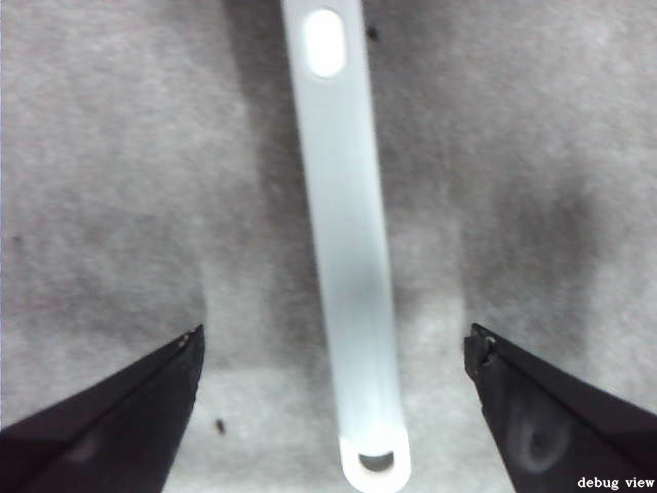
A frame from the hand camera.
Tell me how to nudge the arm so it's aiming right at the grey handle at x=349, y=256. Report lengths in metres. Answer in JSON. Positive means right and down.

{"right_m": 0.004, "down_m": -0.026}

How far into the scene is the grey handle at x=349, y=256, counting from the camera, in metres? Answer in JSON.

{"estimate_m": 0.123}

